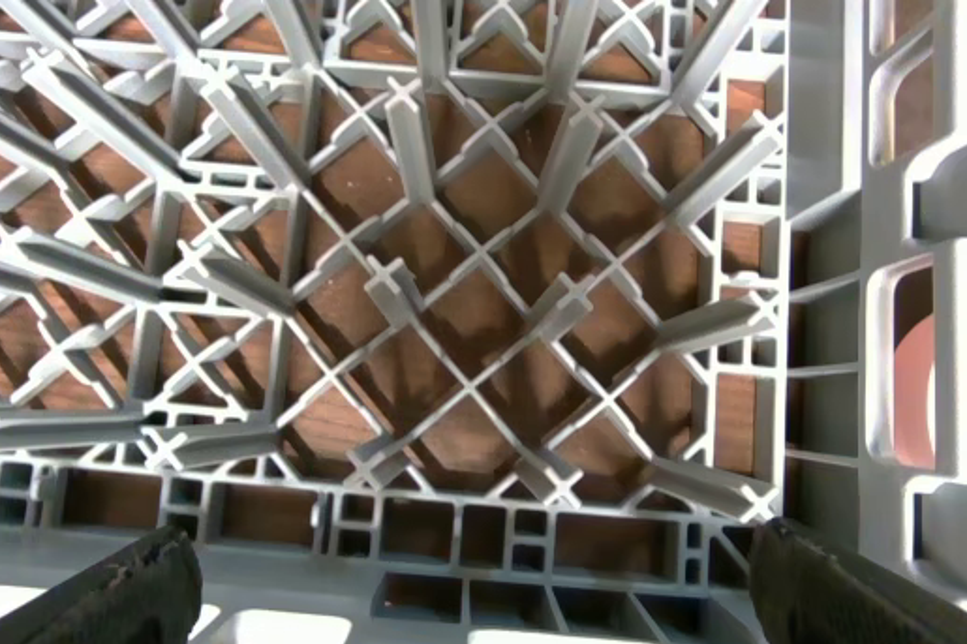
left/right shift for the grey plastic grid rack seen at [429, 562] ... 15 millimeters left
the grey plastic grid rack seen at [429, 562] up/down from approach axis (gripper frame) ... 114 millimeters down
approach-axis distance from the fingertips to the grey plastic grid rack seen at [429, 562] ... 107 millimeters
